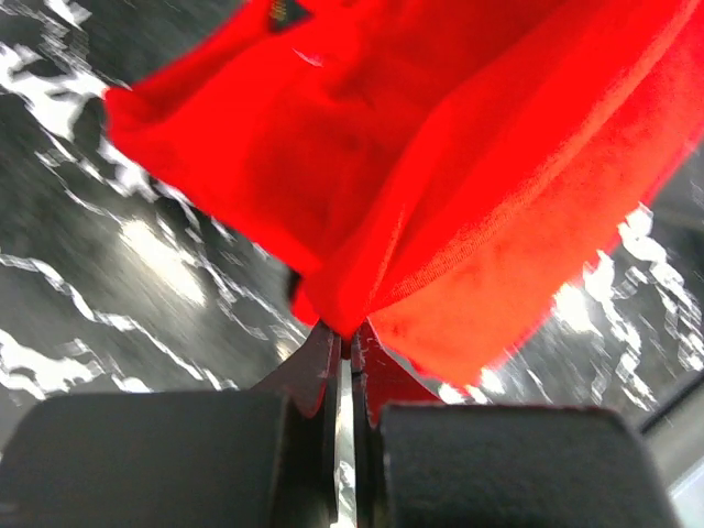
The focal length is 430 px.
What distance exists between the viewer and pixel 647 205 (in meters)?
0.291

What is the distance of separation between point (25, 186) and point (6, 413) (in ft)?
0.354

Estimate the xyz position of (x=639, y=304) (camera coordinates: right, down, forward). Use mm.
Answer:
(223, 28, 331)

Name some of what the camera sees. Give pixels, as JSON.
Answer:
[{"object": "red cloth", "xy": [440, 165]}]

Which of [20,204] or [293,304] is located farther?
[293,304]

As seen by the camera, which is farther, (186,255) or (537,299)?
(537,299)

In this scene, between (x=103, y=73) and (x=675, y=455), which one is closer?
(x=103, y=73)

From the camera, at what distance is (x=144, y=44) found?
0.529 feet

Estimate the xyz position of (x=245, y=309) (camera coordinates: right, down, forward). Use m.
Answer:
(-0.055, 0.021, 0.217)

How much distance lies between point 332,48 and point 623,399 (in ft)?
1.249

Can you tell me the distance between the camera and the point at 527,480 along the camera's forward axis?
30 millimetres

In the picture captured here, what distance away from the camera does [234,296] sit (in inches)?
8.37

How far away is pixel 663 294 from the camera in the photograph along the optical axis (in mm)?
337

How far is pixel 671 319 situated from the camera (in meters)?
0.354

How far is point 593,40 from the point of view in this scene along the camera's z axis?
13.2 centimetres

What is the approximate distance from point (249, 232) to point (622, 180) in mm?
192

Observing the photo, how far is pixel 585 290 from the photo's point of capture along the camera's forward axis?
0.303 m

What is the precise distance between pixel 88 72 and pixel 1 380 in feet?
0.459
